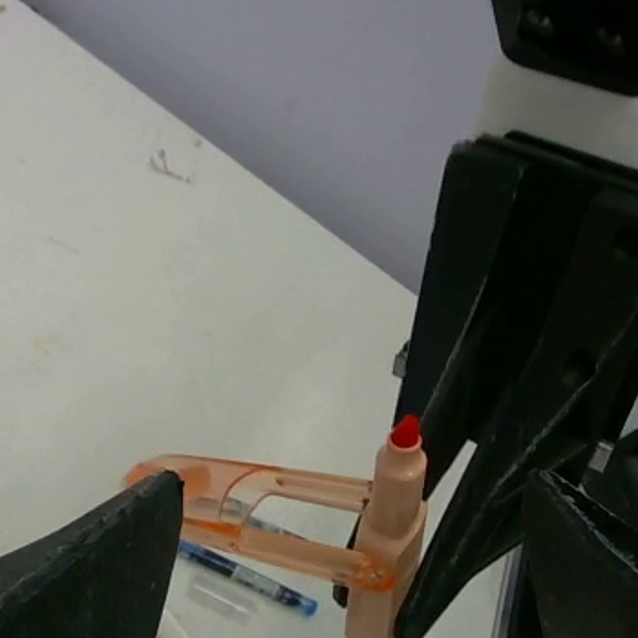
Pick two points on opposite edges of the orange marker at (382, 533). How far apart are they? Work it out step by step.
True span ≈ 1.5 cm
Opposite edges: (359, 530), (420, 540)
Span in pixels = sqrt((420 - 359)^2 + (540 - 530)^2) = 62 px
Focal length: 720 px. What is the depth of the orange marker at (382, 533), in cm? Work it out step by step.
Depth = focal length * true span / span in pixels = 720 * 1.5 / 62 = 17.4 cm
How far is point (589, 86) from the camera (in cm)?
18.4
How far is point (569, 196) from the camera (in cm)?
18.6
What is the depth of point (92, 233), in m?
0.563
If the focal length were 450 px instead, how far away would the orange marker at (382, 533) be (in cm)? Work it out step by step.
Depth = focal length * true span / span in pixels = 450 * 1.5 / 62 = 10.9 cm
